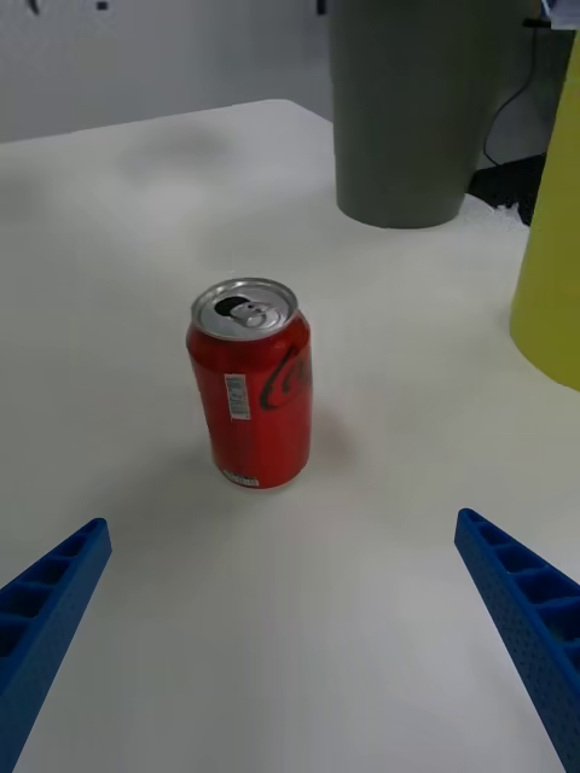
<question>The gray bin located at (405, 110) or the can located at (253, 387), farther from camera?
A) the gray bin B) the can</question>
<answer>A</answer>
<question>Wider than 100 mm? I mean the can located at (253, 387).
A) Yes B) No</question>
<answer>B</answer>
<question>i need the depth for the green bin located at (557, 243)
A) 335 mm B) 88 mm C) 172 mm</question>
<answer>A</answer>
